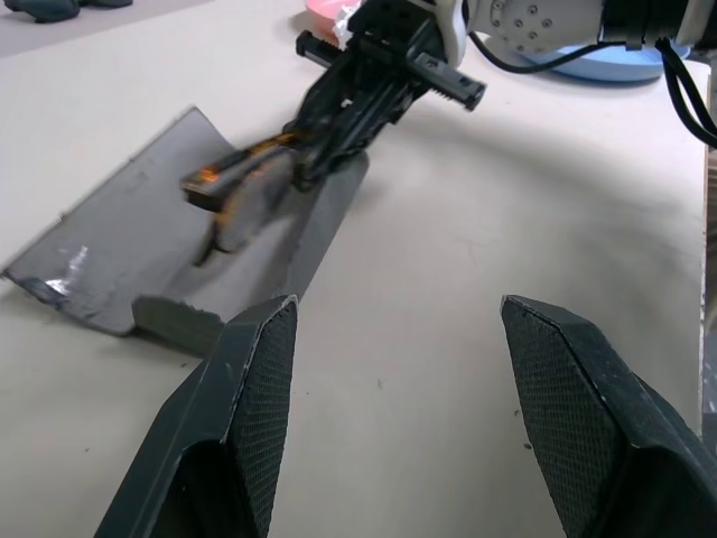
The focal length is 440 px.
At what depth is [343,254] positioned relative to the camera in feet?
0.76

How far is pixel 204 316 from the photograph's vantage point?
0.560ft

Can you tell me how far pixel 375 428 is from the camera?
0.17m

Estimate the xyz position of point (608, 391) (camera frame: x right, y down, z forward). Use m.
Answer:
(0.036, 0.018, 0.063)

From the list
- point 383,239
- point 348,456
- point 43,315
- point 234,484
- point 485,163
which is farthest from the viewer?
point 485,163

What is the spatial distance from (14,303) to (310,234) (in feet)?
0.45

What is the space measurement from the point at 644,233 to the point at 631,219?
1.5cm

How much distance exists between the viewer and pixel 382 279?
0.22 metres

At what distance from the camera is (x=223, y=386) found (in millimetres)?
65

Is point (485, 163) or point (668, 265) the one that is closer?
point (668, 265)

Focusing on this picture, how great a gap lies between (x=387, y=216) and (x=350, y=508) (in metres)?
0.16

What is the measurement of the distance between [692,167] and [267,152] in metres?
0.33

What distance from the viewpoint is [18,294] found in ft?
0.65

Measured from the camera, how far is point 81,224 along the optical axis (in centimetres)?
20.6

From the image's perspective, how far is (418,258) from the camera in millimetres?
235

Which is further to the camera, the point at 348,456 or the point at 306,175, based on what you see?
the point at 306,175

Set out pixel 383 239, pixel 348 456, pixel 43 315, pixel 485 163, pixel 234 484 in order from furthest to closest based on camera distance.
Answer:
1. pixel 485 163
2. pixel 383 239
3. pixel 43 315
4. pixel 348 456
5. pixel 234 484

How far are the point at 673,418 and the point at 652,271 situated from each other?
0.721ft

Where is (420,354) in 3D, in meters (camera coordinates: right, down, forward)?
(0.027, 0.037, 0.191)

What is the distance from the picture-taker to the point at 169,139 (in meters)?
0.25

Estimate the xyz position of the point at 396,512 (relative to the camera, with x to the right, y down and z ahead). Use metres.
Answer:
(0.012, 0.078, 0.140)

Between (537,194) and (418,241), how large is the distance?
3.99 inches
